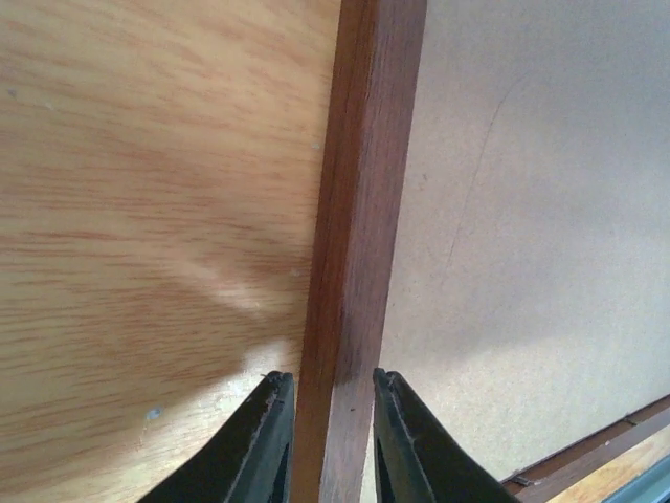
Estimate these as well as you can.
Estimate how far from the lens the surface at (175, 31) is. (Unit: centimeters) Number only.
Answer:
8.2
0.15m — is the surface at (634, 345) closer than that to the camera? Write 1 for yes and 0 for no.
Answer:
0
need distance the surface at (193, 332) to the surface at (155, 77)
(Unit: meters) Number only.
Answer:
0.056
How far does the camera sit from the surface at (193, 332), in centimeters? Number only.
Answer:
9.6
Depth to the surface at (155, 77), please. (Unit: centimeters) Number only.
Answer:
8.2
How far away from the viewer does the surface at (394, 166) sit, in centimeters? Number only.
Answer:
9.9
